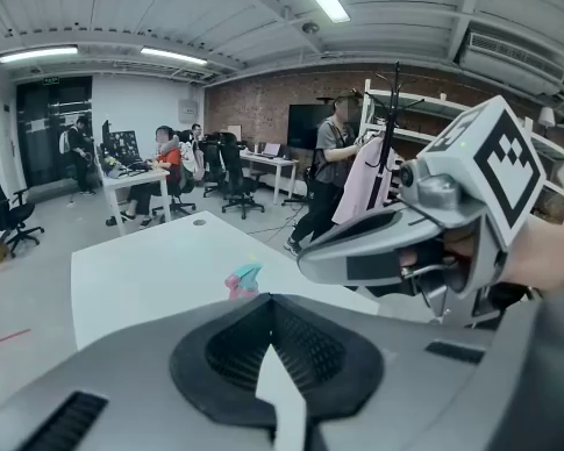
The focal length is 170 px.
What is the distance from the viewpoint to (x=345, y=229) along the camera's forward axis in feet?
0.451

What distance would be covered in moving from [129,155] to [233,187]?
5.008 feet

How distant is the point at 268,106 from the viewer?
11.446ft

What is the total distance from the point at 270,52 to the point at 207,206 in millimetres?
3652

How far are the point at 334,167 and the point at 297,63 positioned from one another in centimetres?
301.5

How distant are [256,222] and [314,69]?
3.204 meters

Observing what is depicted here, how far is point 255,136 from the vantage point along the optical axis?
3.916m

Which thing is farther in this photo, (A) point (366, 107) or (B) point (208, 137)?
(B) point (208, 137)

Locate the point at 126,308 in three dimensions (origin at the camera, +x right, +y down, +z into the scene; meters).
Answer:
(-0.385, 0.222, 0.330)

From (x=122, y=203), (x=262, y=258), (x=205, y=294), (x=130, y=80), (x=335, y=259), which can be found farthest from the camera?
(x=130, y=80)

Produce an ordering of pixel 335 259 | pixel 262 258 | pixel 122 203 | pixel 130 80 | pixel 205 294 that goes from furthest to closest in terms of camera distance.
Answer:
pixel 130 80 > pixel 122 203 > pixel 262 258 > pixel 205 294 > pixel 335 259

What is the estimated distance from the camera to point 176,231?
0.666 m

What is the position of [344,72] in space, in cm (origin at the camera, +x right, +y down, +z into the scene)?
(119.5, -271.5, 241.3)

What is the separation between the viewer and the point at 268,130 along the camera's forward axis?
12.067 feet

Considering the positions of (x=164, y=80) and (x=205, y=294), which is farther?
(x=164, y=80)

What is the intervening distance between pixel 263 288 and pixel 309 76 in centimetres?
393.0

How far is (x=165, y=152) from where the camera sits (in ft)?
6.102

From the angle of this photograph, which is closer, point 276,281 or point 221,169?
point 276,281

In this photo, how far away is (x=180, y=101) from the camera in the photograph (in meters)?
4.003

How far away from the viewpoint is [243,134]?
410.7cm

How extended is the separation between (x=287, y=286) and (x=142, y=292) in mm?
417

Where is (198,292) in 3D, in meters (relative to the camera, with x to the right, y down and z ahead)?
(-0.229, 0.191, 0.447)

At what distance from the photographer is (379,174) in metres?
1.165
